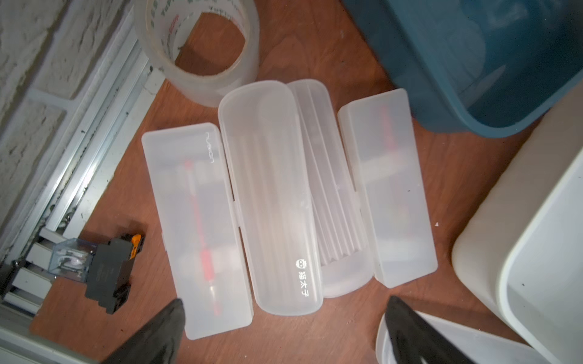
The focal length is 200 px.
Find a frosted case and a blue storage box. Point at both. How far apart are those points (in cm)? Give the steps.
Frosted case: pixel (185, 157), depth ~ 20.0 cm
Blue storage box: pixel (484, 61), depth ~ 24.2 cm
Difference across the image ~ 35.3 cm
Depth difference = 24.2 - 20.0 = 4.2 cm
Straight-line distance = sqrt(difference across the image**2 + depth difference**2) = sqrt(35.3**2 + 4.2**2) = 35.5 cm
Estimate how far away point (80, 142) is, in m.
0.228
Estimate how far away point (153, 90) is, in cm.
21.3
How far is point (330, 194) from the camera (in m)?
0.229
